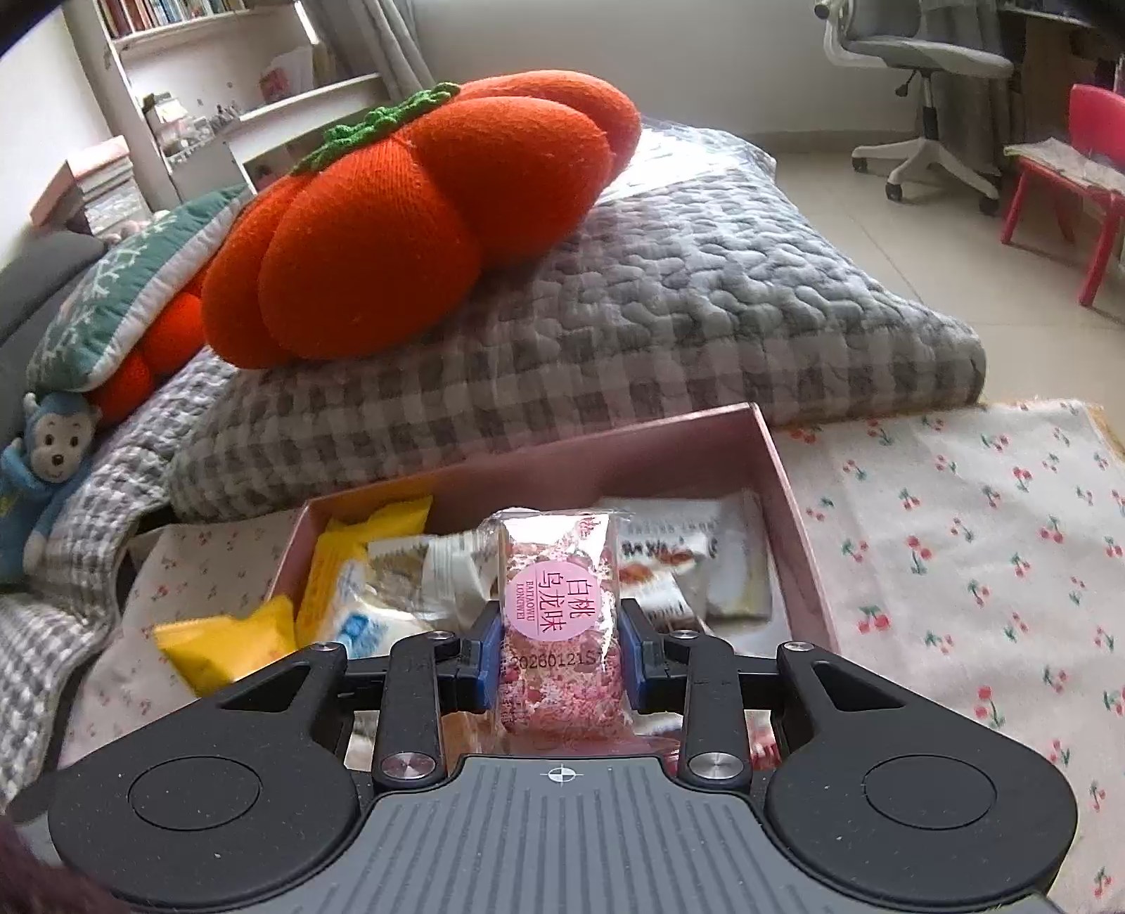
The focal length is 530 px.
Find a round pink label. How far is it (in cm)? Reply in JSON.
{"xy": [553, 597], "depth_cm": 13.1}
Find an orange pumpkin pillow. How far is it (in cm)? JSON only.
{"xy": [361, 249], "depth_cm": 24.5}
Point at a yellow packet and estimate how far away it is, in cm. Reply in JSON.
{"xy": [212, 652], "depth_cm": 17.6}
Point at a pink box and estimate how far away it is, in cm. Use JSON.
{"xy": [716, 452], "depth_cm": 23.8}
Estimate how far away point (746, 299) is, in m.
0.264
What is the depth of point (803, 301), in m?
0.257
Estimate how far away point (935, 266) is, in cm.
89.0
